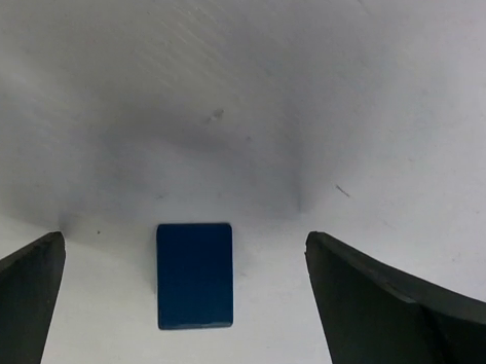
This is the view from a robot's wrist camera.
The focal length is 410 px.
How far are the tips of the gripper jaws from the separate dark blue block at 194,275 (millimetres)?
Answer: 19 millimetres.
